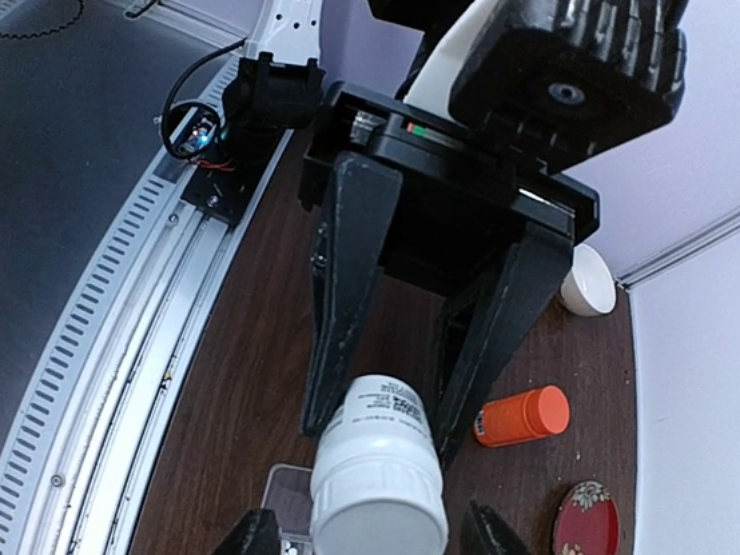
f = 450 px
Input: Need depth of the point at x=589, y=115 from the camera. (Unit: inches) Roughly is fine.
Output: approx. 3 inches
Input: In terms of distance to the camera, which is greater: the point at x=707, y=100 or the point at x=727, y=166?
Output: the point at x=727, y=166
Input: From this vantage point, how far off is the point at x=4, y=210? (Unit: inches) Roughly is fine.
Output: approx. 13 inches
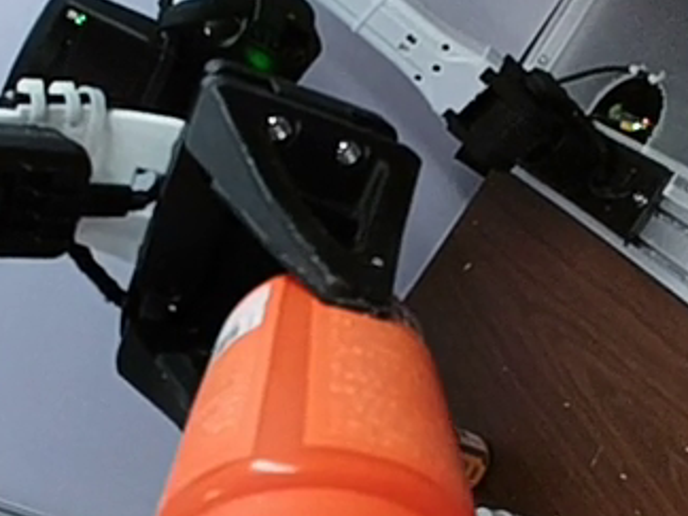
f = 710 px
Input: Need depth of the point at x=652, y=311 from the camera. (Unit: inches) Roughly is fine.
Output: approx. 20 inches
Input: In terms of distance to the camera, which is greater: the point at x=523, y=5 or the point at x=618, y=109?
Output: the point at x=523, y=5
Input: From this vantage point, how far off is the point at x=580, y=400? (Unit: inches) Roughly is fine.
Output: approx. 21 inches
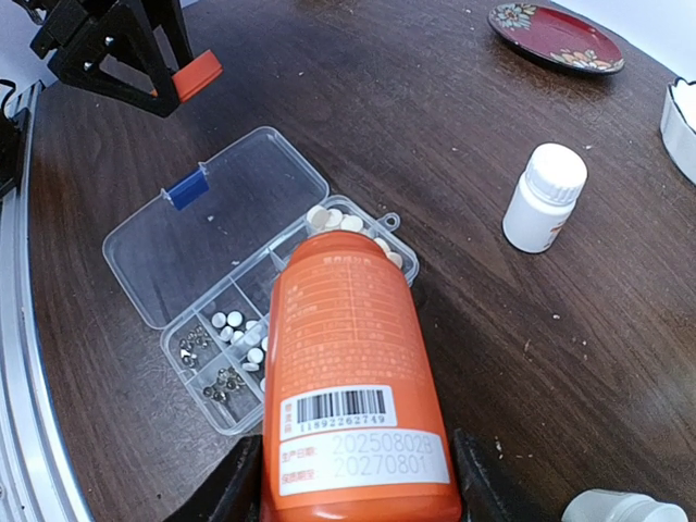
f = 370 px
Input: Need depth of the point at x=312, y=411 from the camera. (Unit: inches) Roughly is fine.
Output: approx. 3 inches
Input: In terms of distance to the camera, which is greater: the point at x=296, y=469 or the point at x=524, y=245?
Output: the point at x=524, y=245
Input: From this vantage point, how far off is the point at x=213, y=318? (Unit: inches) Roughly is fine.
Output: approx. 7 inches
